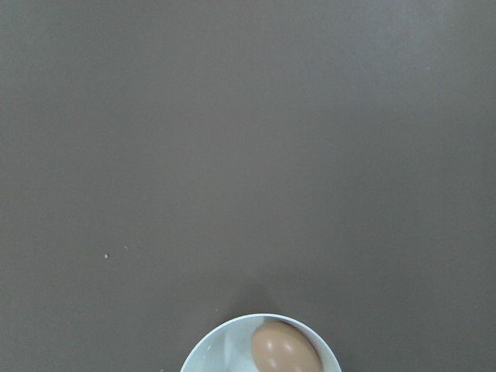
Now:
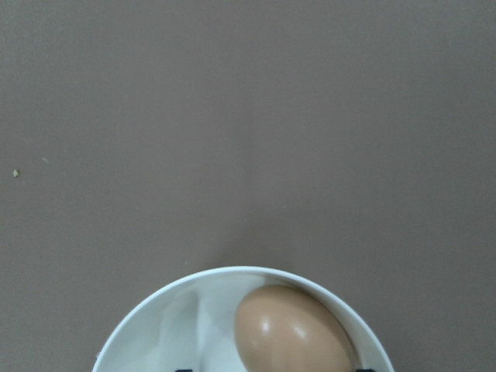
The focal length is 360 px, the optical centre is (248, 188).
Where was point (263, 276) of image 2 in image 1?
[266, 317]
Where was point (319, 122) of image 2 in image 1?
[294, 220]
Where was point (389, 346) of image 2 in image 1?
[339, 356]
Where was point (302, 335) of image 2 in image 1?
[290, 349]
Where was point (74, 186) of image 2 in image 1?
[144, 263]
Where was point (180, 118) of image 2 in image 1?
[211, 219]
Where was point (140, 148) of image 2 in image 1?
[186, 238]
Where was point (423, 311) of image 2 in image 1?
[358, 333]
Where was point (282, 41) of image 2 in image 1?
[271, 172]
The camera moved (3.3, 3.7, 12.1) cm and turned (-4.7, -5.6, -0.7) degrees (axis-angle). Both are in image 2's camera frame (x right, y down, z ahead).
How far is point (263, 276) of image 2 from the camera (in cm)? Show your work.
Match in image 1: (266, 317)
Lens distortion: small
Corrected for the turn = (266, 317) rotated by (4.7, 5.6, 0.7) degrees = (299, 286)
Parallax in x = 299 − 263 = 36 px
Pixels from centre = 299 − 248 = 51 px
Depth = (focal length × move right − pixels from centre × move ahead) / parallax = (360 × 3.3 − 51 × 12.1) / 36 = (1188 − 617.1) / 36 = 570.9 / 36 = 15.9 cm
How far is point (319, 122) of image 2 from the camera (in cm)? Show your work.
Match in image 1: (294, 220)
Lens distortion: small
Corrected for the turn = (294, 220) rotated by (4.7, 5.6, 0.7) degrees = (330, 191)
Parallax in y = 191 − 122 = 69 px
Pixels from centre = 191 − 188 = 3 px
Depth = (focal length × move down − pixels from centre × move ahead) / parallax = (360 × 3.7 − 3 × 12.1) / 69 = (1332 − 36.3) / 69 = 1295.7 / 69 = 18.8 cm
